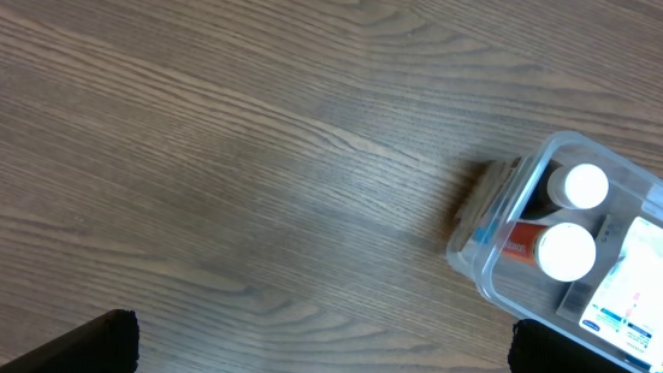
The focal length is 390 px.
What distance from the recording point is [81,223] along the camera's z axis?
0.337 m

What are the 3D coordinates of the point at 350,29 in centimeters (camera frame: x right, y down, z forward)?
(1.7, -14.4, 36.0)

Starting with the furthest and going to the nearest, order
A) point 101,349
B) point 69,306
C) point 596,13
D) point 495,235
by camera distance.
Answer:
point 596,13 → point 69,306 → point 495,235 → point 101,349

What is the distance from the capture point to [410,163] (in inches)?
14.29

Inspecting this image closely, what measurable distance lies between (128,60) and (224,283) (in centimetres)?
21.5

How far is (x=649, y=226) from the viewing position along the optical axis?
33.7 centimetres

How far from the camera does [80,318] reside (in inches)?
13.20

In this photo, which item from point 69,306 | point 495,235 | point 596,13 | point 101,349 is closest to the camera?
point 101,349

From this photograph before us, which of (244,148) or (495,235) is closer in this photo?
(495,235)

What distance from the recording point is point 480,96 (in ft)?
1.214

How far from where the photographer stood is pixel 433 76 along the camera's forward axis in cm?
36.6

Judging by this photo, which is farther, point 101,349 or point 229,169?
point 229,169

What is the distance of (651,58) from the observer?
38.6cm

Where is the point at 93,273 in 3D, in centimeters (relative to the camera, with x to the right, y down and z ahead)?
(-21.1, 7.7, 33.7)

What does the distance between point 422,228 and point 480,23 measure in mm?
200

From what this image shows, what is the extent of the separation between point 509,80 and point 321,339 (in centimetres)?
29.9

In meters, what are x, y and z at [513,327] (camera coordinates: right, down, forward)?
(0.172, 0.134, 0.369)

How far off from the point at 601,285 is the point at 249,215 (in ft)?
1.017

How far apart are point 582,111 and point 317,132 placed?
0.841ft

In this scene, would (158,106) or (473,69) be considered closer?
(158,106)

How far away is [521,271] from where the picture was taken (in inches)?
14.58

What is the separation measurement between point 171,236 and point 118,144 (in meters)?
0.093

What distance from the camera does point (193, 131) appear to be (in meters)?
0.346
